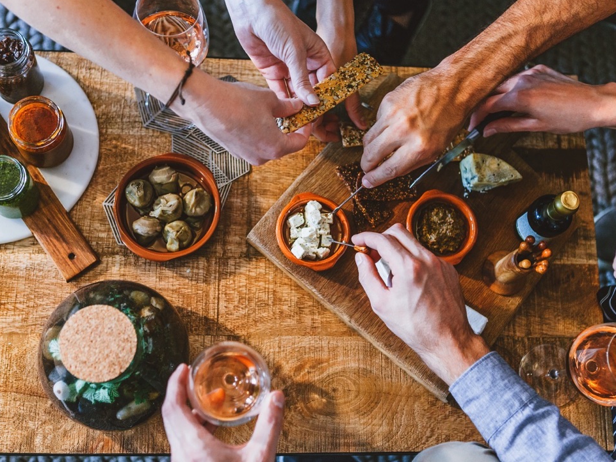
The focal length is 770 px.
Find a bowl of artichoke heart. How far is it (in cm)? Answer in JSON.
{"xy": [167, 207], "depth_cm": 90.7}
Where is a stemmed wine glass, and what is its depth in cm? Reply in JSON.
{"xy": [600, 366], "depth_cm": 92.7}
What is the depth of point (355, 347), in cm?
94.4
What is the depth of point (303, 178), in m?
0.969
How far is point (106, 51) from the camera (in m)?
0.818
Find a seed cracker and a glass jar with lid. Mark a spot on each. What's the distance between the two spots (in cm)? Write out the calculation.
Seed cracker: pixel (335, 90), depth ≈ 93.0 cm
Glass jar with lid: pixel (110, 354), depth ≈ 75.4 cm
Gap across the image ≈ 36.8 cm
Depth gap = 93.0 - 75.4 = 17.6 cm
Distance = sqrt(gap across the image^2 + depth gap^2) = sqrt(36.8^2 + 17.6^2) = 40.8 cm
